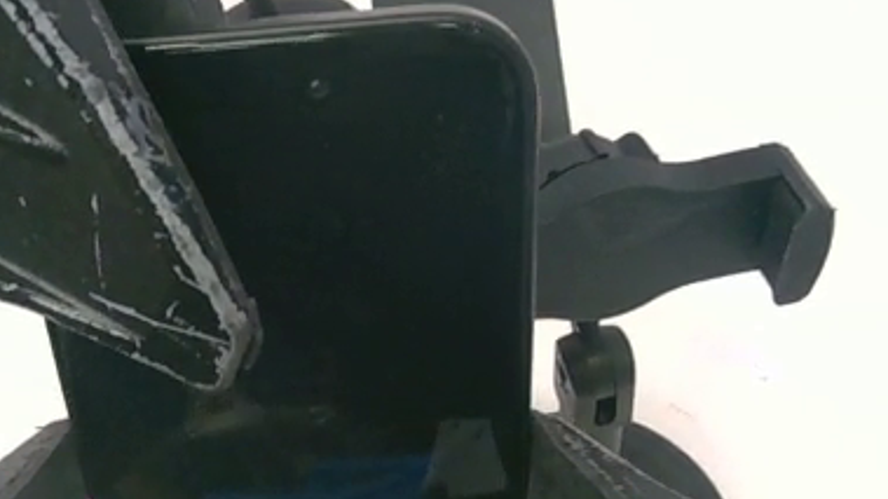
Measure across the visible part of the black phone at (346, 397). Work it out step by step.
Actual span ~ 7.0 cm
Opposite edges: (67, 391), (529, 401)
Span in pixels = sqrt((529 - 67)**2 + (401 - 391)**2) = 462 px
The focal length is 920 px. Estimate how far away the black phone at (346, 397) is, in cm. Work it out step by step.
Distance from the camera = focal length * actual span / span in pixels = 920 * 7.0 / 462 = 13.9 cm
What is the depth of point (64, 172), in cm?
11.1
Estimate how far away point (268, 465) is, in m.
0.144
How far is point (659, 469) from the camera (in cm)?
34.9
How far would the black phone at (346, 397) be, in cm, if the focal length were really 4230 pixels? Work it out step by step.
Distance from the camera = focal length * actual span / span in pixels = 4230 * 7.0 / 462 = 64.1 cm
